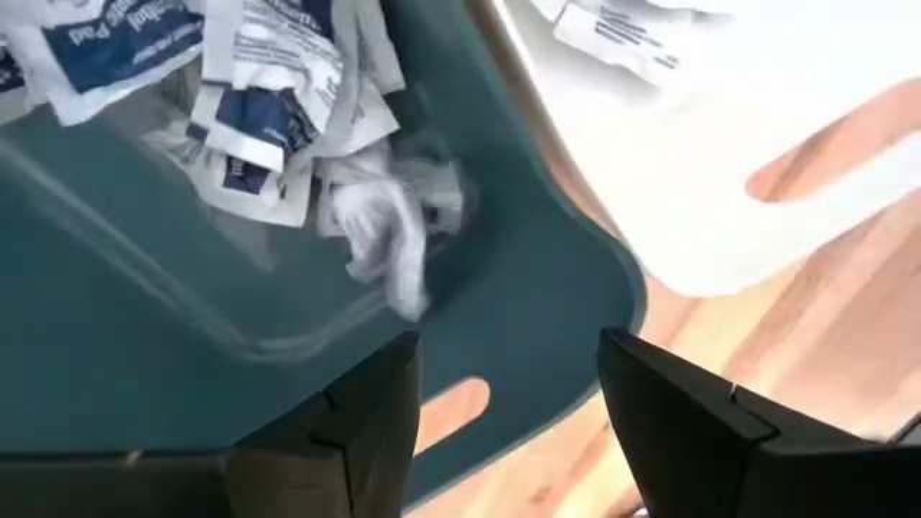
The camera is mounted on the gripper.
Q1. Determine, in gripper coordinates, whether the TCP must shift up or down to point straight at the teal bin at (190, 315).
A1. Down

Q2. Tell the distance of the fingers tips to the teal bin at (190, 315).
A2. Around 127mm

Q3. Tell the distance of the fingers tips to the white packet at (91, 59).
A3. Around 122mm

